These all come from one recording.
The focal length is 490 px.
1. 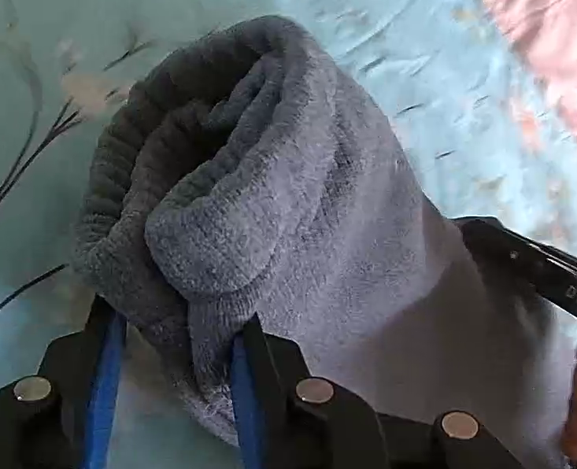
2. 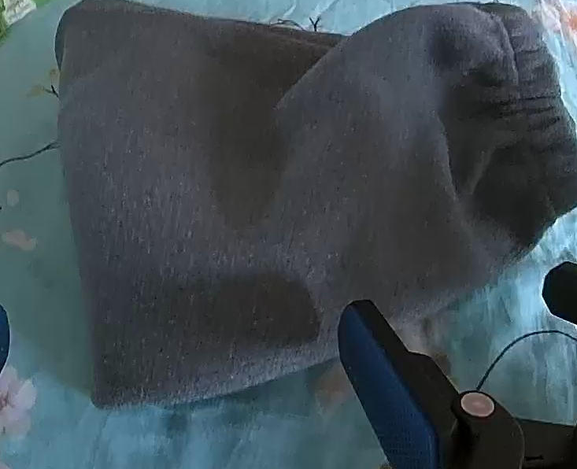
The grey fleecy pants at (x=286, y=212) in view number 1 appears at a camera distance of 4.3 inches.
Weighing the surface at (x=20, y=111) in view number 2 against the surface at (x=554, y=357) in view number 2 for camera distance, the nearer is the surface at (x=554, y=357) in view number 2.
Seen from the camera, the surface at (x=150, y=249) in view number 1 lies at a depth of 4.0 inches.
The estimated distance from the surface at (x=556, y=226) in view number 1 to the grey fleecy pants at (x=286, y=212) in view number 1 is 20.8 inches.
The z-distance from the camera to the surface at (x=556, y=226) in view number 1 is 20.6 inches.
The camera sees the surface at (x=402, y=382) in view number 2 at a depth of 3.6 inches.
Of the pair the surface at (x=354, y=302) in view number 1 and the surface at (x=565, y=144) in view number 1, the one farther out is the surface at (x=565, y=144) in view number 1.
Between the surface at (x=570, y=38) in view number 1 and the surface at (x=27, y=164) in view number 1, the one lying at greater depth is the surface at (x=570, y=38) in view number 1.
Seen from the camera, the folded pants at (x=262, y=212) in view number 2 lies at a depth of 5.8 inches.
